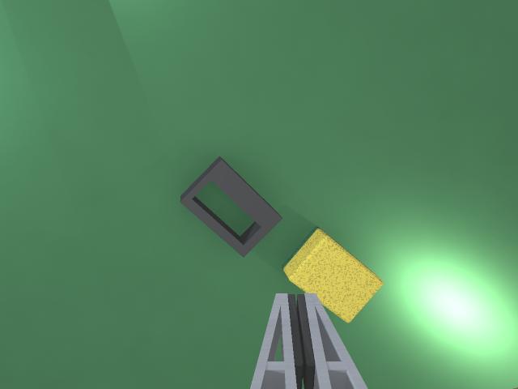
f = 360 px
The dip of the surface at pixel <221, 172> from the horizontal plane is 0°.
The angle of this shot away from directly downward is 18°.
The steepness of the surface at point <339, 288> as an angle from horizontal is 0°.
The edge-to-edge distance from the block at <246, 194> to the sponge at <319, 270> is 0.04 metres.
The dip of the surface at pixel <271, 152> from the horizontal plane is 0°.
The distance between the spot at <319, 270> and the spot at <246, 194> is 0.11 metres.
